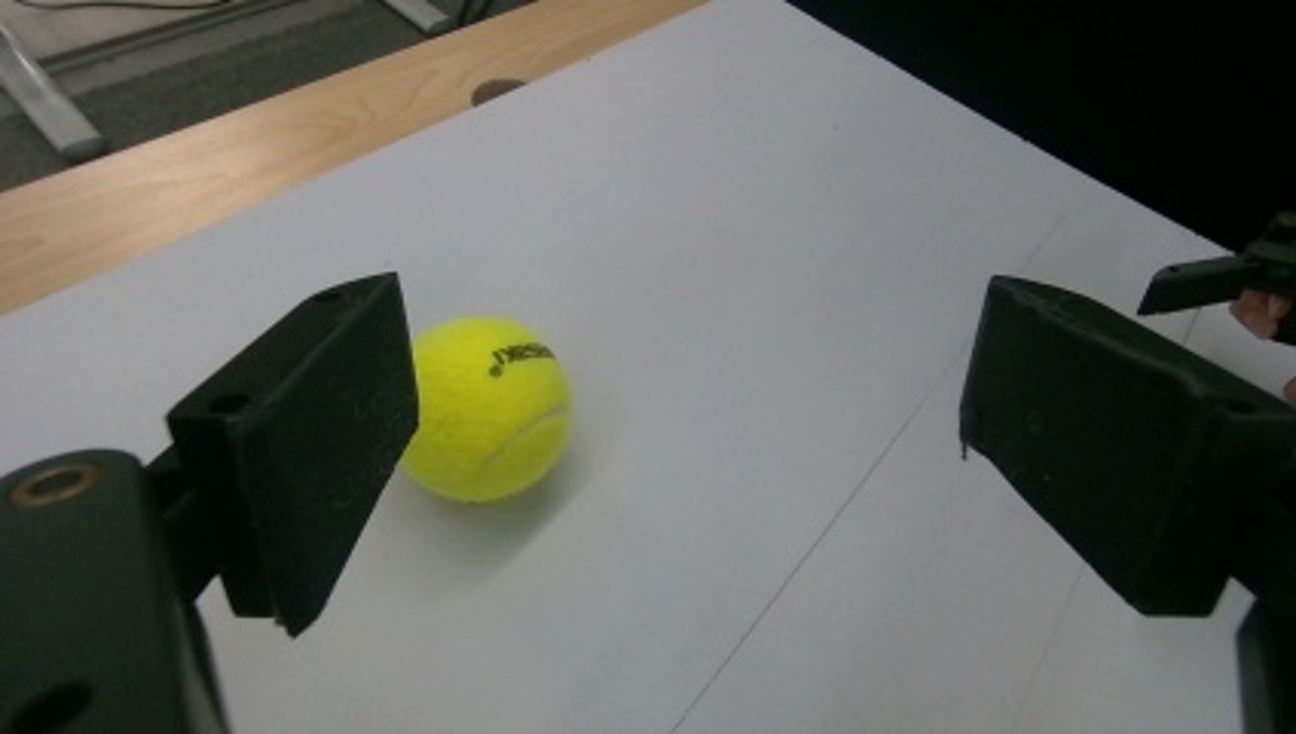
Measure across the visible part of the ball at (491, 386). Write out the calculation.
True span ≈ 6.2 cm
Opposite edges: (482, 503), (497, 320)
Span in pixels = √((497 − 482)² + (503 − 320)²) = 184 px
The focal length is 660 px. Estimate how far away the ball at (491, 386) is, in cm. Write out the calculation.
Distance = focal length × true span ÷ span in pixels = 660 × 6.2 ÷ 184 = 22.2 cm
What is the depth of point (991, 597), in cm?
26.7
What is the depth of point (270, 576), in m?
0.069
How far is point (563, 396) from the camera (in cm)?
23.3
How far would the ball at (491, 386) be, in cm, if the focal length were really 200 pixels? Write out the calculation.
Distance = focal length × true span ÷ span in pixels = 200 × 6.2 ÷ 184 = 6.7 cm
